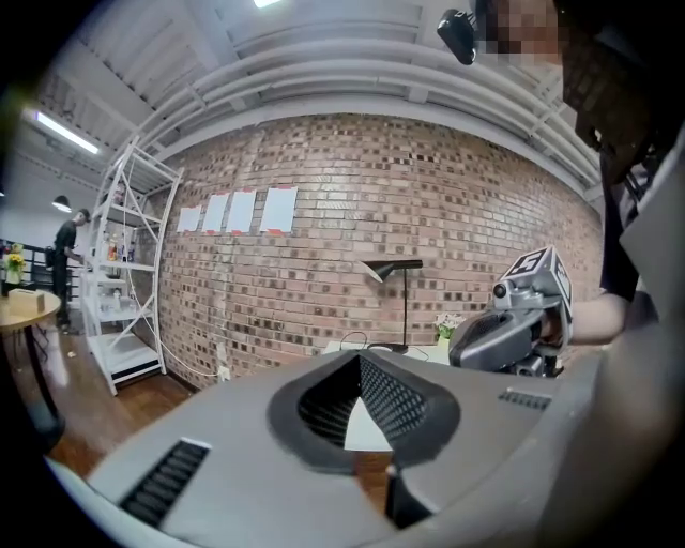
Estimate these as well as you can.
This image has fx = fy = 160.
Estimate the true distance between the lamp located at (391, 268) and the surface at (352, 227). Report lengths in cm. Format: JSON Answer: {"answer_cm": 32.0}
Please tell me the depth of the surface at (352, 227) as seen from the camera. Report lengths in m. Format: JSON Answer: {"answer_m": 0.884}
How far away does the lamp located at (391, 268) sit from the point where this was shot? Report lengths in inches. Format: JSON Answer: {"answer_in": 29.7}
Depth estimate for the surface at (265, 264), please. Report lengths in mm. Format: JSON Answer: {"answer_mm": 879}
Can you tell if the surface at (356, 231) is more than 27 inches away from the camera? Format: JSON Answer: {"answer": true}
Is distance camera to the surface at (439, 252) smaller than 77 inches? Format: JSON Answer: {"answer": true}
